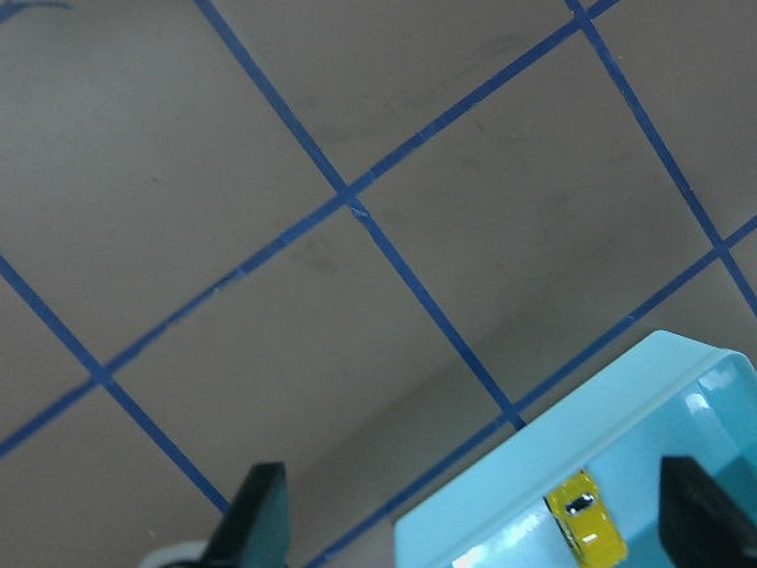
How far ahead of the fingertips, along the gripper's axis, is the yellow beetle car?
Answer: 35.0 cm
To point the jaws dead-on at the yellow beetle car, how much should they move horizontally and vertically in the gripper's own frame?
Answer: right 11.9 cm, down 19.7 cm
